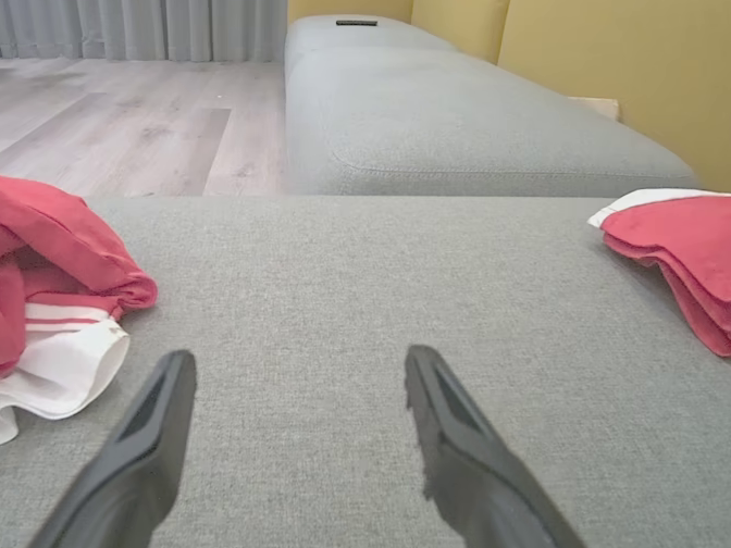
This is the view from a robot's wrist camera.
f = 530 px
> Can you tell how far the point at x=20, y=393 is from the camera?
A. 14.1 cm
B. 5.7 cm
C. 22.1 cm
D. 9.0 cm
C.
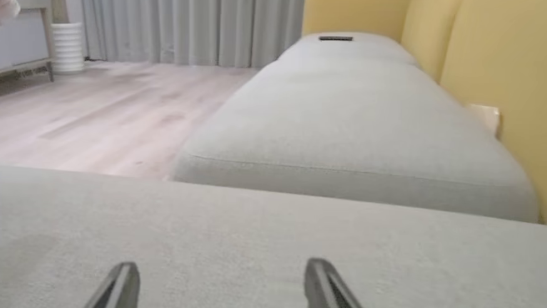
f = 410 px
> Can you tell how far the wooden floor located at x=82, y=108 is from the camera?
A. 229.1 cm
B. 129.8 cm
A.
